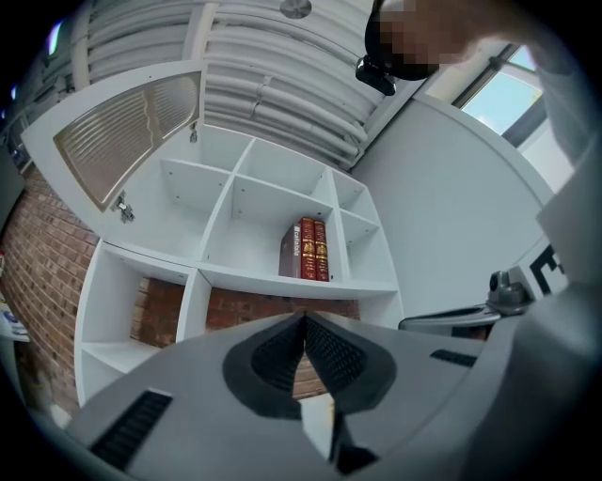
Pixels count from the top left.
Question: Estimate how far the spot at pixel [396, 155] lies from the spot at pixel [308, 116] in the physical scene. [cm] Answer in JSON.
Answer: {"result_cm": 81.7}

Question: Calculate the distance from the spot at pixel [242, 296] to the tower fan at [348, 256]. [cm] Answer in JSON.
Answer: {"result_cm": null}

Question: Where in the image can you see any books? Answer in JSON.
Answer: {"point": [308, 249]}

Question: Which is the more distant of the spot at pixel [262, 291] and the spot at pixel [365, 160]? Answer in JSON.
Answer: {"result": "spot at pixel [365, 160]"}

